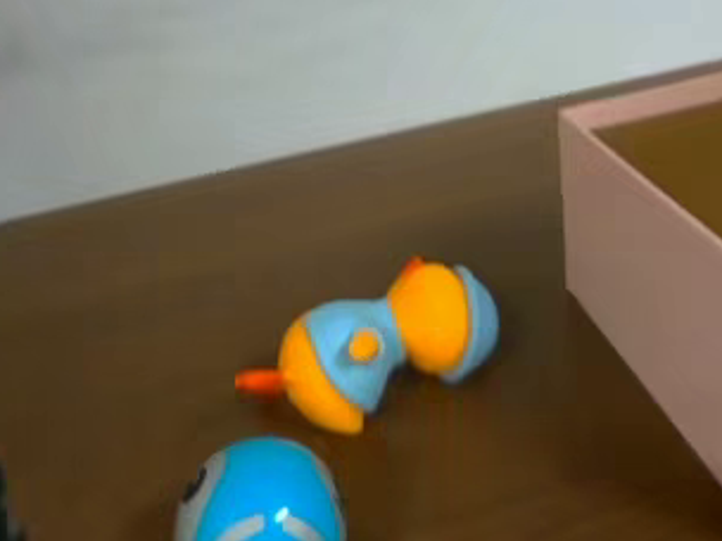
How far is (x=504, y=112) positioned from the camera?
0.625 meters

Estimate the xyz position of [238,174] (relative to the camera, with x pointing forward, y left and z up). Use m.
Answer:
(0.617, 0.097, 0.077)

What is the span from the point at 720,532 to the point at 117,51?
0.494 m

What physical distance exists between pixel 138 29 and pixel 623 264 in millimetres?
397

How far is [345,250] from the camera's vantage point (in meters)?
0.490

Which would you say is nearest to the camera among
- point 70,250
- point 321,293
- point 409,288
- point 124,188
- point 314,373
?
point 314,373

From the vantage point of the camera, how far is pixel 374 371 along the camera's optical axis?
13.17 inches

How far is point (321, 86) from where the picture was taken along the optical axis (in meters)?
0.603

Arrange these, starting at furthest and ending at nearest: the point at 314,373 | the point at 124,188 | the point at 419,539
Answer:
the point at 124,188 → the point at 314,373 → the point at 419,539

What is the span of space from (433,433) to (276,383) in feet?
0.249

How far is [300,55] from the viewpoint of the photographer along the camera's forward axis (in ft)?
1.929

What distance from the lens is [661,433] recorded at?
1.057ft

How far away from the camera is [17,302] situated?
1.668ft

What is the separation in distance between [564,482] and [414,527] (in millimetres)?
62

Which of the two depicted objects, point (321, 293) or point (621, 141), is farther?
point (321, 293)

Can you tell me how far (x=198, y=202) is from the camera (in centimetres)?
58.7

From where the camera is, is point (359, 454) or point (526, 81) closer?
point (359, 454)

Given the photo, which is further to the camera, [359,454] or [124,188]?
[124,188]

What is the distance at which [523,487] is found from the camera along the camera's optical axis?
1.023 feet

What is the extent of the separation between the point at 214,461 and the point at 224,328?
17.1cm

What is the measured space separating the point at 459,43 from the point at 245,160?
0.195 meters

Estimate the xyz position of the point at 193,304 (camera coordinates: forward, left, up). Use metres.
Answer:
(0.468, 0.100, -0.020)

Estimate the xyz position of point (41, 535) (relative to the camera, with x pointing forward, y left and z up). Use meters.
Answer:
(0.339, 0.136, -0.113)
